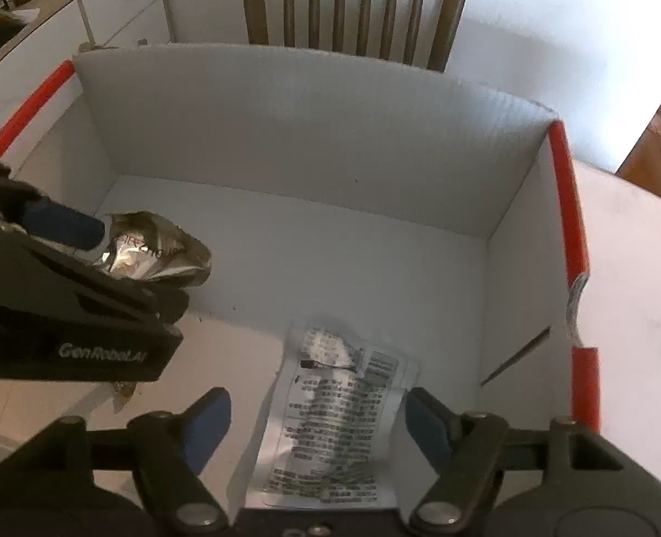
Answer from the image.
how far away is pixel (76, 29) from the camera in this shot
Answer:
53.7 cm
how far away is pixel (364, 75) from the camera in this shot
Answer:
18.1 cm
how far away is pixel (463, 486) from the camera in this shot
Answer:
6.1 cm
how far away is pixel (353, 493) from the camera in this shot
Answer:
17.0 cm
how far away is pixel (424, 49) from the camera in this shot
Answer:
81.6 cm
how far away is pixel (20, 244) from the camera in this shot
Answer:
8.6 cm
